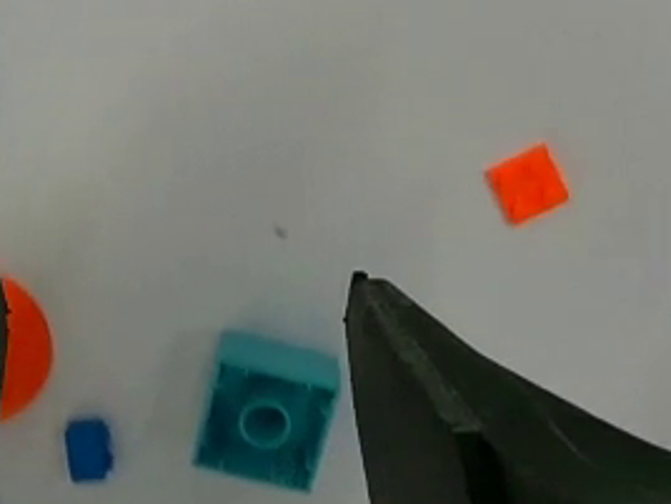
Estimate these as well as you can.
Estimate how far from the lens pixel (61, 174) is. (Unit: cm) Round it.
It's roughly 25 cm from the lens.

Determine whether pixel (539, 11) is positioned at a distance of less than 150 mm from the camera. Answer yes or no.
No.

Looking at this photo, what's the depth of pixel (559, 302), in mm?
The depth is 266 mm.

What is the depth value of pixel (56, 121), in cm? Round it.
The camera is 24 cm from pixel (56, 121).

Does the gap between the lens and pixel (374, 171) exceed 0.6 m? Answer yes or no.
No.

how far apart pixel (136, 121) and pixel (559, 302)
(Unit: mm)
The distance is about 119 mm.

